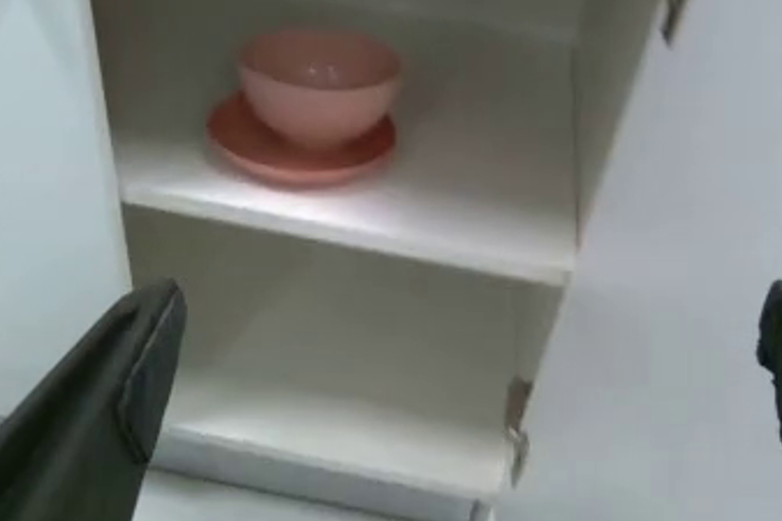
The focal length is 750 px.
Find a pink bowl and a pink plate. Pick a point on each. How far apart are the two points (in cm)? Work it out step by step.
Pink bowl: pixel (301, 109), depth: about 60.1 cm
Pink plate: pixel (292, 167), depth: about 60.3 cm
Gap in the image plane: about 4.7 cm
Depth gap = 60.3 - 60.1 = 0.2 cm
Distance = sqrt(gap in the image plane^2 + depth gap^2) = sqrt(4.7^2 + 0.2^2) = 4.7 cm
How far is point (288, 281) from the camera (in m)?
0.906
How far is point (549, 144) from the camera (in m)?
0.694
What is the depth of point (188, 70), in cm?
71.9
